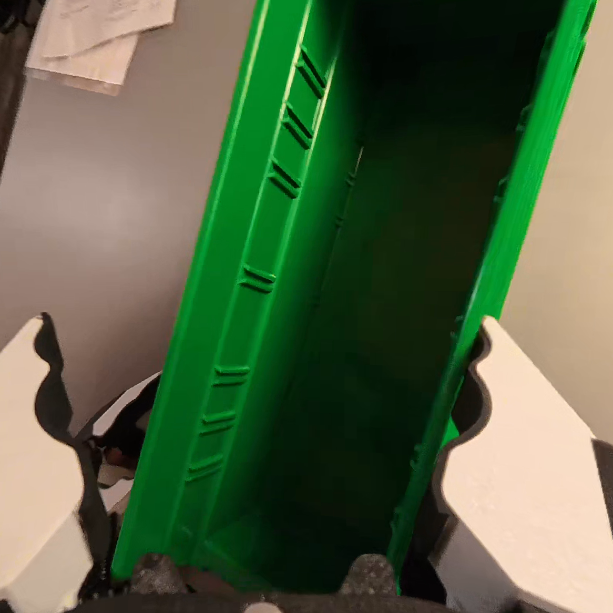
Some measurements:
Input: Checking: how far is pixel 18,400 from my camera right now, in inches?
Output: approximately 3.2 in
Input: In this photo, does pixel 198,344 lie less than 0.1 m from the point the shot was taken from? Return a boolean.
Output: false
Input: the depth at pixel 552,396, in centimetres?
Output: approximately 9.9 cm
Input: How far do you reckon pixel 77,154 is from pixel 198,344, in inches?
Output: approximately 18.2 in
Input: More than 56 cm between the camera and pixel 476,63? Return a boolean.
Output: false
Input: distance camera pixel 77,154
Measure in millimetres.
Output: approximately 513 mm
